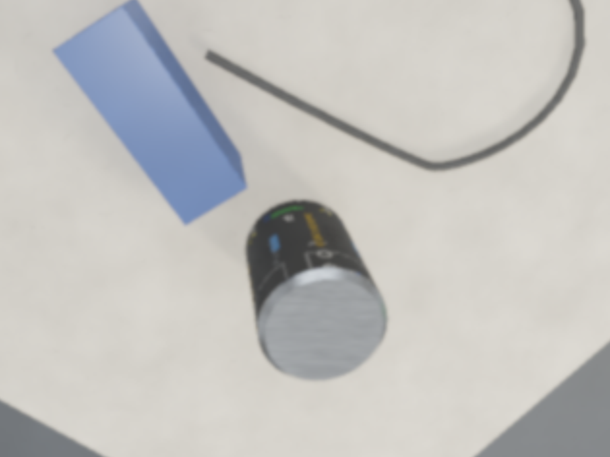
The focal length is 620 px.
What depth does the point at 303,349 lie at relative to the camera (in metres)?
0.345

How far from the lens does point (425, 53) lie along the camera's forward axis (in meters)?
0.399

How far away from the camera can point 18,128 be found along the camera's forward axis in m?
0.381

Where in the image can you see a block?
[155, 111]

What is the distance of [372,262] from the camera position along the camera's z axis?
457 mm

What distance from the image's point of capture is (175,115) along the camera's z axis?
1.071 feet

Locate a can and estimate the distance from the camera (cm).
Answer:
(312, 293), 33.2 cm

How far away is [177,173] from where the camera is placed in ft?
1.113
